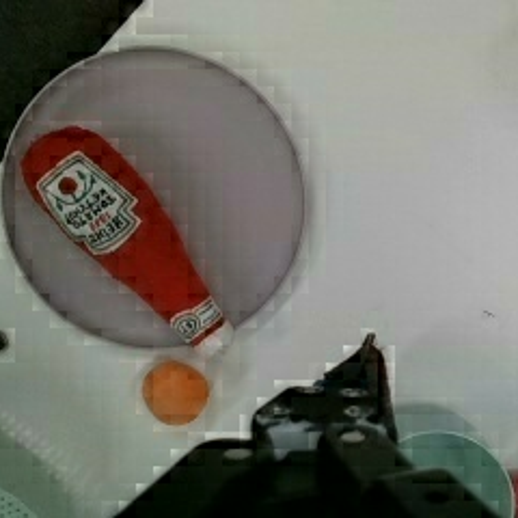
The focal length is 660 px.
To reach the ketchup bottle, the grey plate at pixel (234, 171) would have to move horizontally in the image, toward the left.
Toward the grey plate at pixel (234, 171), the orange ball must move in the image in this vertical direction: up.
To get to the spot where the ketchup bottle at pixel (119, 229) is, the orange ball at pixel (175, 391) should go, by the camera's axes, 3.3cm to the left, 13.0cm up and 3.6cm back.
